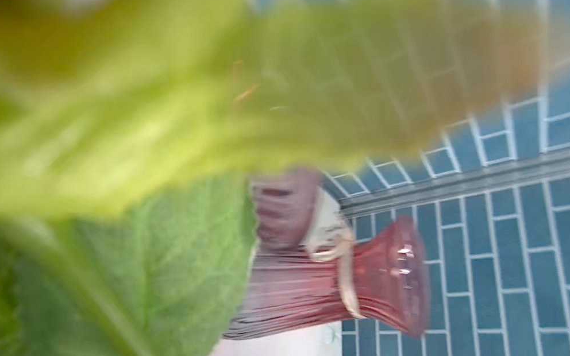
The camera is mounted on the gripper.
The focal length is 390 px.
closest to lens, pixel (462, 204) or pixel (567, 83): pixel (567, 83)
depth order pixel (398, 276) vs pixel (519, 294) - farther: pixel (519, 294)
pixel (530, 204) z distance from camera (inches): 30.6
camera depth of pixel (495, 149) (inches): 30.0
